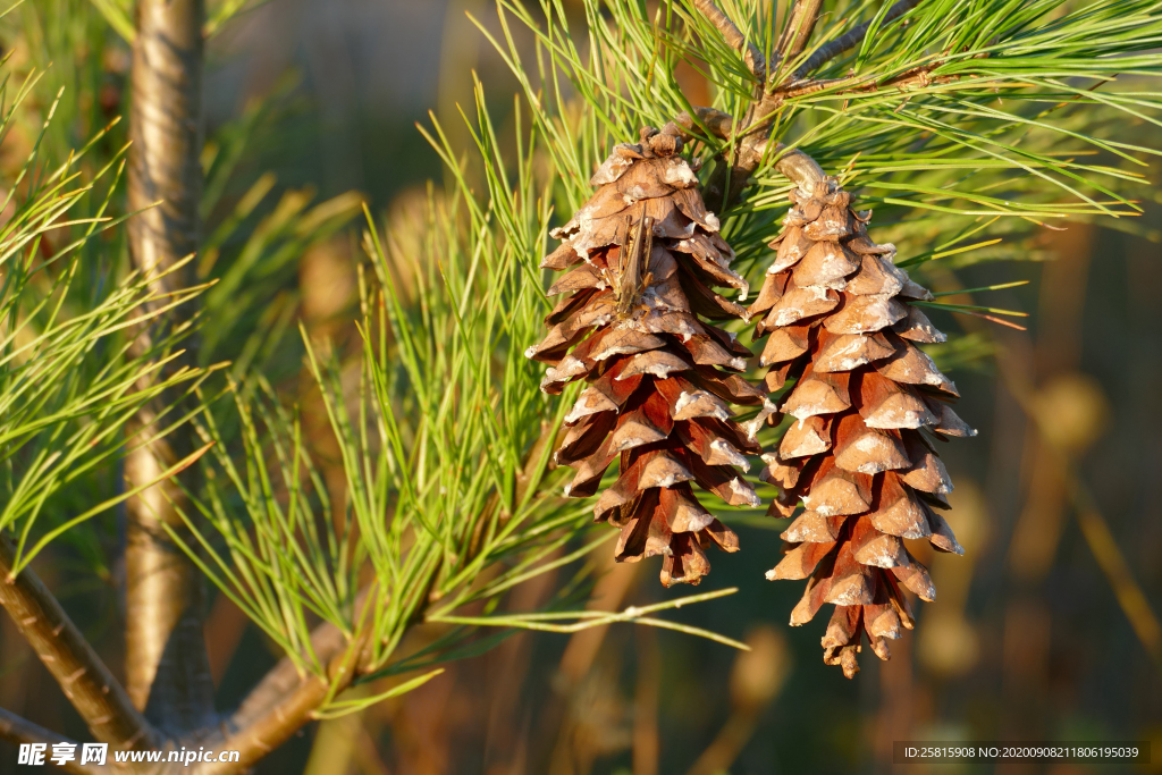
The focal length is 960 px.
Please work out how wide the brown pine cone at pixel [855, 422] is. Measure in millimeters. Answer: Approximately 53 millimeters.
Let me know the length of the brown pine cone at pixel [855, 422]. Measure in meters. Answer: I make the brown pine cone at pixel [855, 422] about 0.130 meters.
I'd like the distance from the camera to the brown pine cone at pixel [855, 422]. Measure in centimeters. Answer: Roughly 26.2 centimeters.
